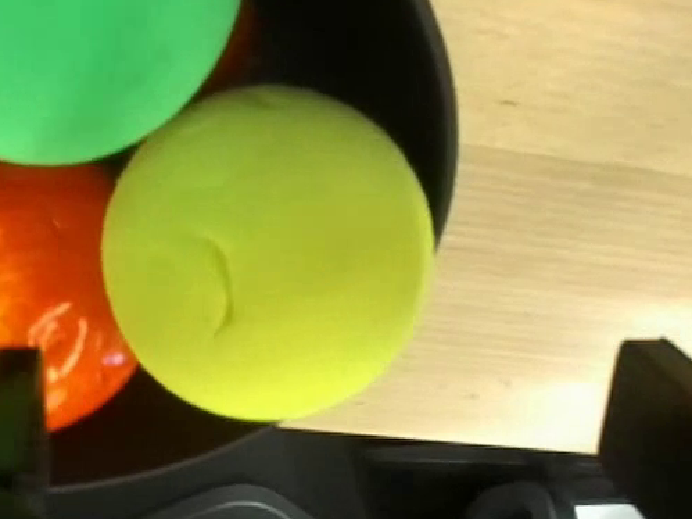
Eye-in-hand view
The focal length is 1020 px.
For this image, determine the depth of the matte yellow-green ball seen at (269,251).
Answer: 6.6 inches
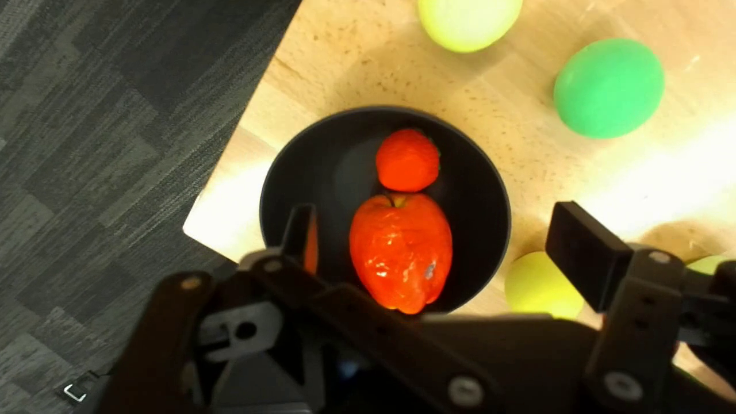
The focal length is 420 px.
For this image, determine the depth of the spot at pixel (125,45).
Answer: 46.4 inches
